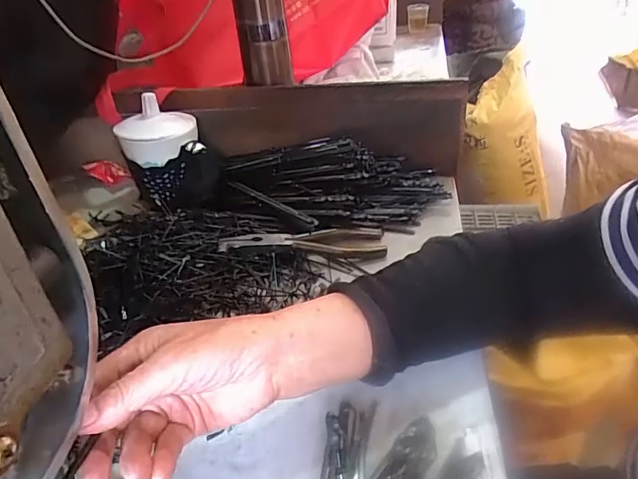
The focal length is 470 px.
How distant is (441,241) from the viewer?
1.174 ft

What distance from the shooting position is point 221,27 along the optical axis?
70.3 cm

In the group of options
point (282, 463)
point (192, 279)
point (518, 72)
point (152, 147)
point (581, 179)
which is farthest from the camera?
point (518, 72)

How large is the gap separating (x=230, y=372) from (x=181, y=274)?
0.184 m

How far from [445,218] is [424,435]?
0.892ft

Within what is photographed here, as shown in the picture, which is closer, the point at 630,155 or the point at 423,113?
the point at 423,113

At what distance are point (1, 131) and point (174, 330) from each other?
13.5cm

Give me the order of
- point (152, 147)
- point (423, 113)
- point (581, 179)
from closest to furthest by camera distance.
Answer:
point (152, 147) < point (423, 113) < point (581, 179)

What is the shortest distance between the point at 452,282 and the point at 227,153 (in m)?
0.407

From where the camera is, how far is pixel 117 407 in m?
0.244

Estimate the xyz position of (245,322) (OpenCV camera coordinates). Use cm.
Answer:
(-4.2, 4.8, 27.3)

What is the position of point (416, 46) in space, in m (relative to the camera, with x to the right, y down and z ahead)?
(0.261, -0.514, 1.268)

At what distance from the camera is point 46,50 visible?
0.493m

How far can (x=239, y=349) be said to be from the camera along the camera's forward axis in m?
0.261

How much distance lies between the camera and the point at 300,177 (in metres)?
0.539

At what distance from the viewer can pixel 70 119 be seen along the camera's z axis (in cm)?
60.6

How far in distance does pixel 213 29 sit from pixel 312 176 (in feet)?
1.096

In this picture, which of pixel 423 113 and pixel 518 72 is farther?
pixel 518 72

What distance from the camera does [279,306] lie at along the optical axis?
41.8 centimetres

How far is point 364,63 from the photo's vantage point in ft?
2.531

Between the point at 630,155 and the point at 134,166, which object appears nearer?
the point at 134,166

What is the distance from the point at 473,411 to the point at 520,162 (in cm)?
143.0

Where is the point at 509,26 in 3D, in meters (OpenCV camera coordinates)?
(0.803, -0.898, 2.009)
